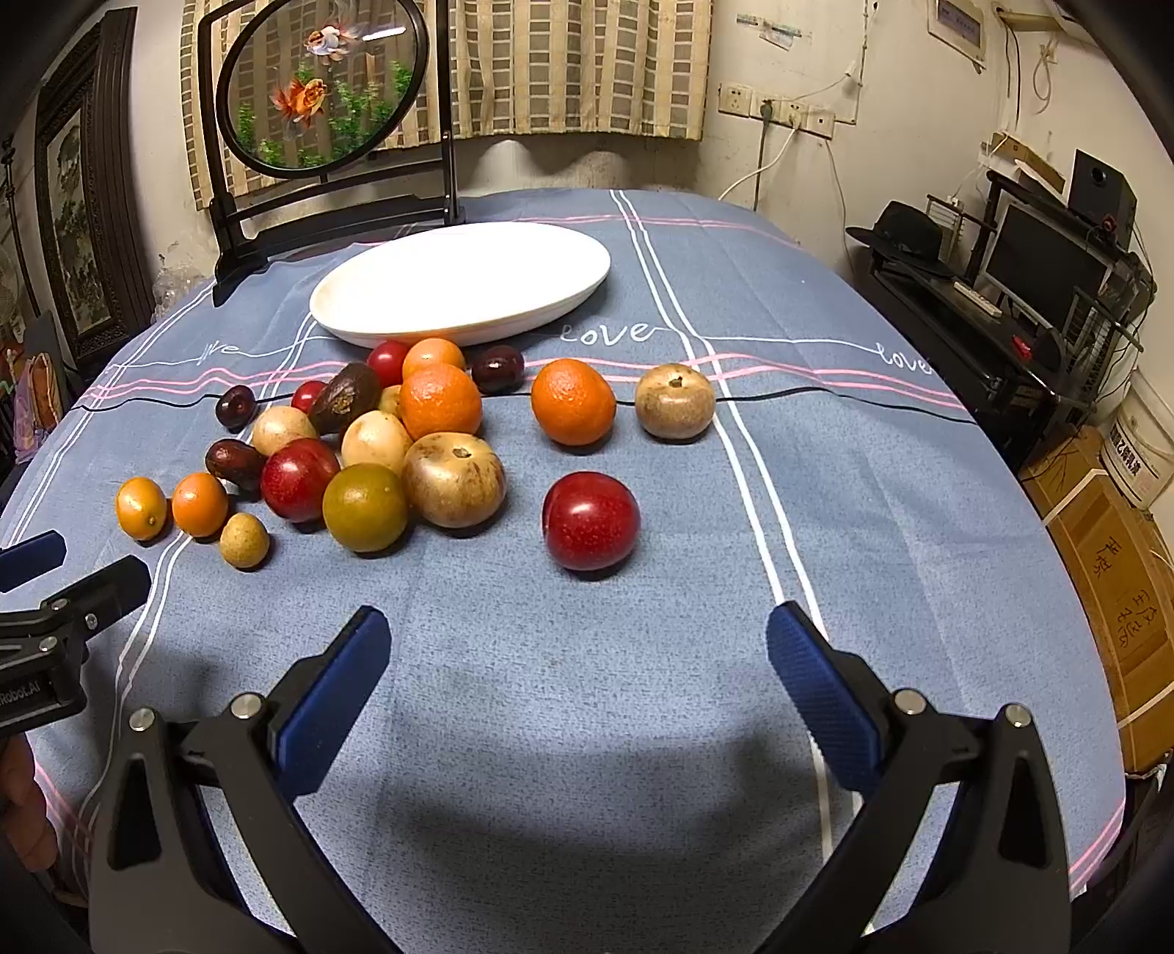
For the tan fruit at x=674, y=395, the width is 4 cm.
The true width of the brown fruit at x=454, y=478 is 4 cm.
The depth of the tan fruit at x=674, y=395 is 22 cm.
